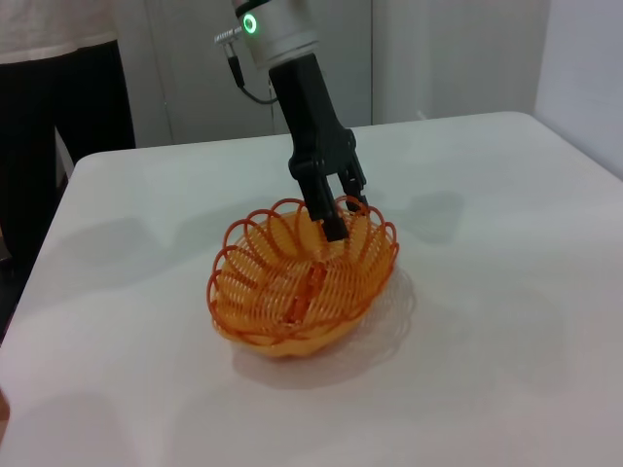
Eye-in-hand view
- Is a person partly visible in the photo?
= Yes, at the left.
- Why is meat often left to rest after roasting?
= Resting allows the juices to redistribute, so that the meat stays moist when it is carved.
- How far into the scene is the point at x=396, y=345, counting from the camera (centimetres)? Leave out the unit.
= 44.6
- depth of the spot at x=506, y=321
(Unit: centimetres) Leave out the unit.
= 46.8
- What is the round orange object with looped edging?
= A basket.
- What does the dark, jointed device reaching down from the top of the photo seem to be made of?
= It seems to be made of metal and plastic.
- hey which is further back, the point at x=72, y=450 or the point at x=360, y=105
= point at x=360, y=105
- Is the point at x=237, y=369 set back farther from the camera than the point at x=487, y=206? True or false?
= false
